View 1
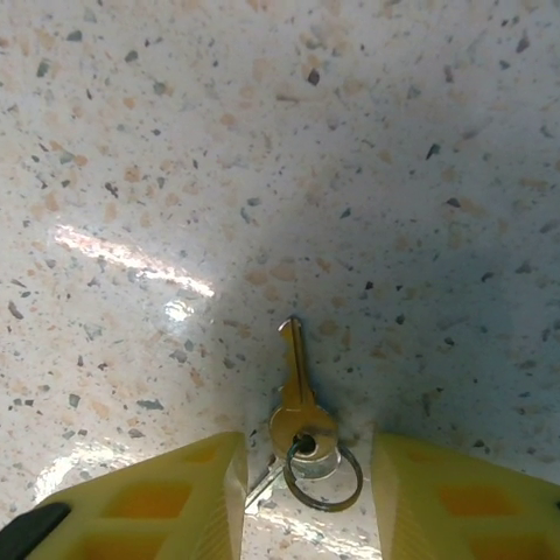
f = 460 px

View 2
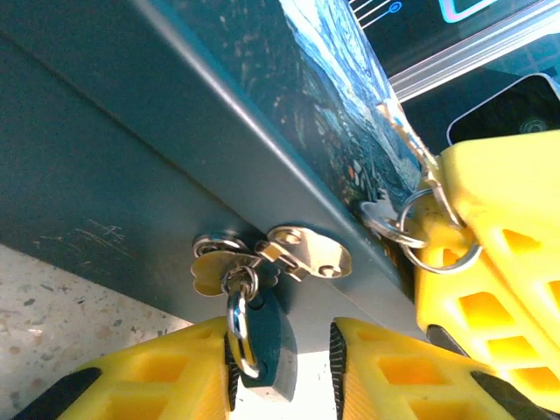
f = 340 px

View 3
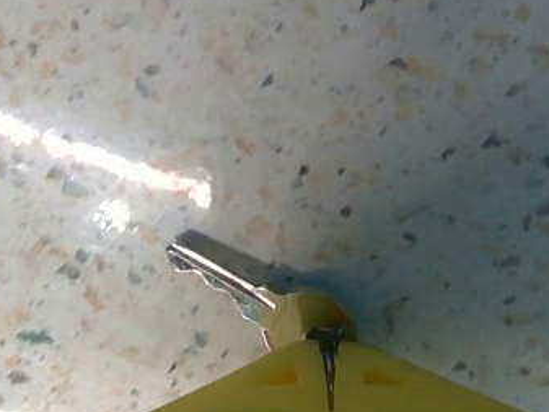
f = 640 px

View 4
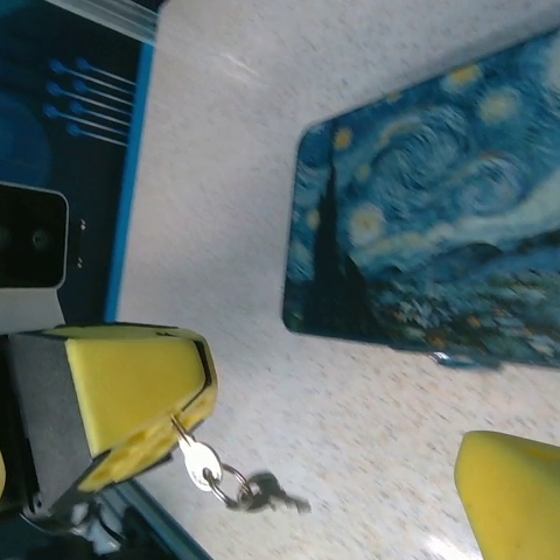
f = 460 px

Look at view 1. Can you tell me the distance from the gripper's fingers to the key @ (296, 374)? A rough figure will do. 2 cm
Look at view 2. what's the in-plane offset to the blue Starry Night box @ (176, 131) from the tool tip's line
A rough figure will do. Left: 2 cm, up: 6 cm
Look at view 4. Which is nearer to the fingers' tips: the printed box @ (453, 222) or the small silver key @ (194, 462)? The small silver key
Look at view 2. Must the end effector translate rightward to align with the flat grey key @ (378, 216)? Yes
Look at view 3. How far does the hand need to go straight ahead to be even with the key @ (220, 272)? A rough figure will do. 1 cm
